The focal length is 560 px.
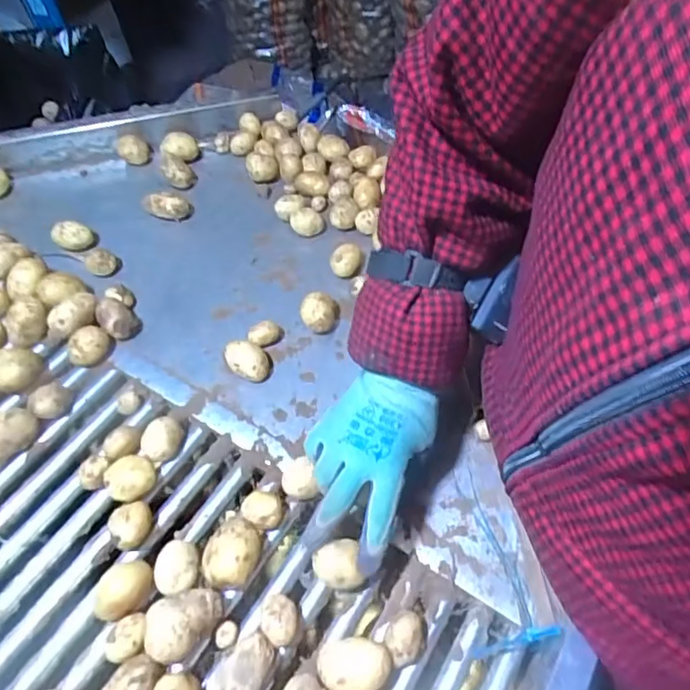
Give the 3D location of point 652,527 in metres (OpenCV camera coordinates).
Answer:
(0.134, 0.079, 0.243)

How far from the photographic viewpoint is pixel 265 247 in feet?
2.28

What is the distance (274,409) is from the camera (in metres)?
0.57

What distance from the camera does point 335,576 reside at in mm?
456

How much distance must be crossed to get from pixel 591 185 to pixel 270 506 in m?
0.38

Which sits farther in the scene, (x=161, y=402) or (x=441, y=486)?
(x=161, y=402)

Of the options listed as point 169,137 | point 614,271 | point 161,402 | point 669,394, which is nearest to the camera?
point 669,394

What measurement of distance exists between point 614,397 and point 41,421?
0.53m

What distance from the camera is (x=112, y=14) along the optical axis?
182.1 cm

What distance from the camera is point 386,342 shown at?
432mm

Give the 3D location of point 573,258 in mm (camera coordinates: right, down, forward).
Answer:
(101, -38, 241)

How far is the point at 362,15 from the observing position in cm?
161.8

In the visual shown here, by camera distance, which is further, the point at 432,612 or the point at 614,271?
the point at 432,612

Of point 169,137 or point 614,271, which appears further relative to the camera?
point 169,137

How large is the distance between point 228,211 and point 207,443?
0.32m

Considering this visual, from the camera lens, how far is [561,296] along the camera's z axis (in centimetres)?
25.8

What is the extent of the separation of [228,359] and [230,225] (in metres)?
0.21

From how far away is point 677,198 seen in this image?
0.583 feet

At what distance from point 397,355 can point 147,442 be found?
0.857 feet

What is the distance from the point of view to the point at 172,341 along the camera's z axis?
0.63m

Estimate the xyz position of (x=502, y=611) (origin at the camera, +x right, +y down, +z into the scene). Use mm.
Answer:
(130, 218, 467)

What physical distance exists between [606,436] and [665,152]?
0.12 metres

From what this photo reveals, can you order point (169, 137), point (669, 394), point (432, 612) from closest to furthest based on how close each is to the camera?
1. point (669, 394)
2. point (432, 612)
3. point (169, 137)
